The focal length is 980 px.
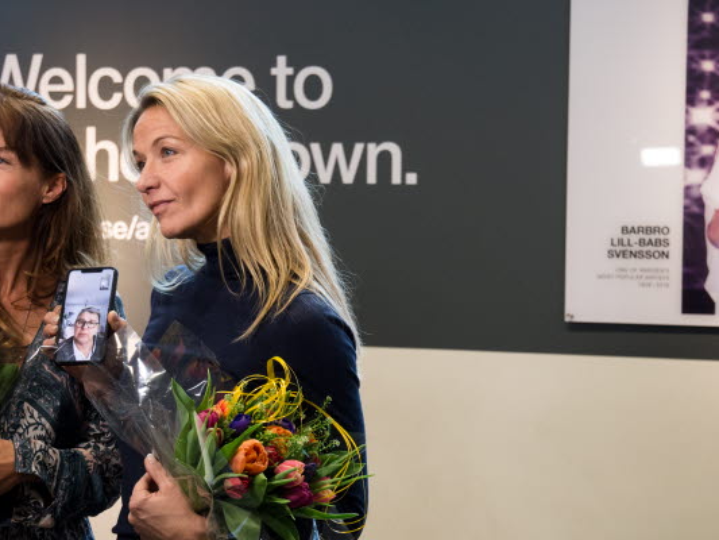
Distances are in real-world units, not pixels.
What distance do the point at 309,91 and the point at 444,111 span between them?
50 cm

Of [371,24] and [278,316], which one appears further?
[371,24]

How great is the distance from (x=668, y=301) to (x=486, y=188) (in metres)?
0.71

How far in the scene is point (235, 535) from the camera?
52.2 inches

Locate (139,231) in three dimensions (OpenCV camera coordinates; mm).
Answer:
(-823, -144, 3718)

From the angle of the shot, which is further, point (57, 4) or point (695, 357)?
point (57, 4)

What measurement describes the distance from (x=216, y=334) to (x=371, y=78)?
79.5 inches

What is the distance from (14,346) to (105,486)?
1.04ft

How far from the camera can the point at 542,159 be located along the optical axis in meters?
3.28

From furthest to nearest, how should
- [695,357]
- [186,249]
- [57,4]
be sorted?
[57,4] → [695,357] → [186,249]

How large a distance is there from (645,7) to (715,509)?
1654 millimetres

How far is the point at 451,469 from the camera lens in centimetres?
340

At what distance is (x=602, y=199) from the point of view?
321cm

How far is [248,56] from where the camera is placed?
11.7 feet

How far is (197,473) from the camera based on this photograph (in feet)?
4.40

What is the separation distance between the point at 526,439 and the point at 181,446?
215cm

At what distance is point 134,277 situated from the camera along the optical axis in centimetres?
374

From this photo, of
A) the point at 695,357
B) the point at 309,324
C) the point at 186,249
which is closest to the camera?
the point at 309,324

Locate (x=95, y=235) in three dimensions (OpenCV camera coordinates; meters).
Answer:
(-0.56, -0.07, 2.10)

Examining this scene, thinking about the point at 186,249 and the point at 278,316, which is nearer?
the point at 278,316

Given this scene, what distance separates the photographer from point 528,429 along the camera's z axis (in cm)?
332

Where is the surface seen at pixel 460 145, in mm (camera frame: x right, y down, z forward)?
(347, -428, 3358)

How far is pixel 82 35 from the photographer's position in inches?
147
